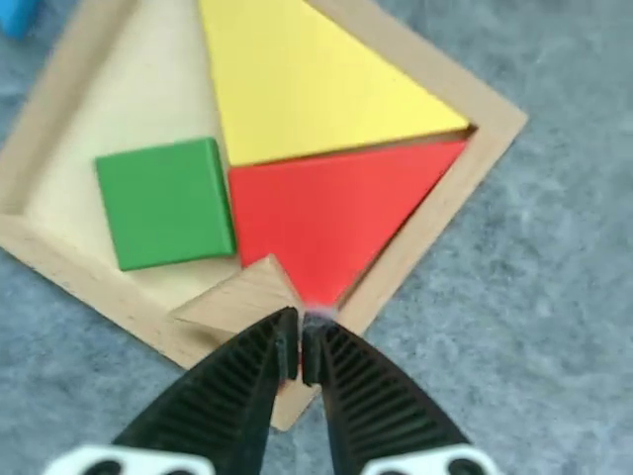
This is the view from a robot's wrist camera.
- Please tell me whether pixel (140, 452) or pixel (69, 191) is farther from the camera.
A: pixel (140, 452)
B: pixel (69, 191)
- B
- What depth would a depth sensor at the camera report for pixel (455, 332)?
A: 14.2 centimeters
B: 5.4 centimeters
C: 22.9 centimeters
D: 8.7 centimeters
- A
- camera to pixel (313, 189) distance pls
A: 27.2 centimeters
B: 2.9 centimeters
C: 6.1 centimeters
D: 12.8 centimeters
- D
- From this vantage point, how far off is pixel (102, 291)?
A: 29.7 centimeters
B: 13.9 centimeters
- B
